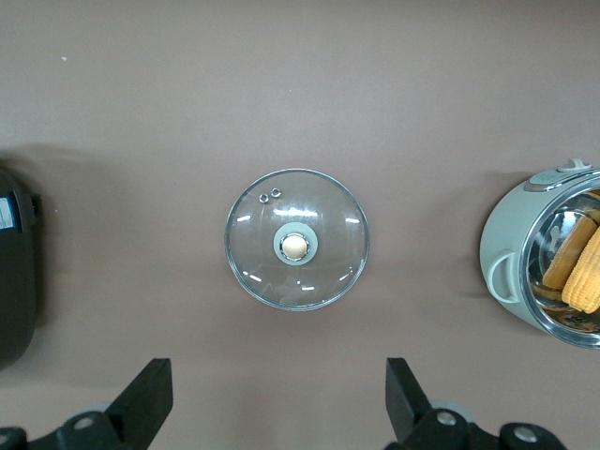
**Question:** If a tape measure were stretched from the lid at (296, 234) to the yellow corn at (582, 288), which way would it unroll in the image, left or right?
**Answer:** right

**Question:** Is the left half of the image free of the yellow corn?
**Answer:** yes

